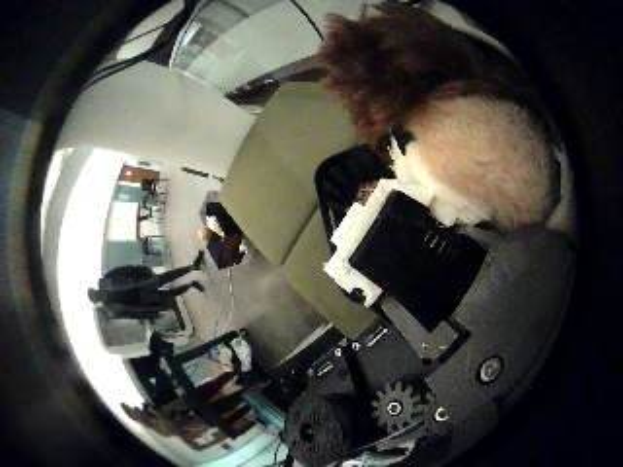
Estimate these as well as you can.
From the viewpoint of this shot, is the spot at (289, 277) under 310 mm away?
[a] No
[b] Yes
a
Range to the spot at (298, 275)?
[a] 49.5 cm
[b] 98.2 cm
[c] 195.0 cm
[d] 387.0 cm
a
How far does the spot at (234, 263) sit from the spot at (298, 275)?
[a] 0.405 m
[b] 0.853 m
b
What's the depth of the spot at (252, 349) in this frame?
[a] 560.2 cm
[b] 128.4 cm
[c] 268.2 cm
b
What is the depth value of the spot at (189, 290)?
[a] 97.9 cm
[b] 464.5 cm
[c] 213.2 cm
c
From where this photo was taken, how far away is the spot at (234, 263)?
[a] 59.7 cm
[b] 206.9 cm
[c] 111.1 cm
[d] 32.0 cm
c
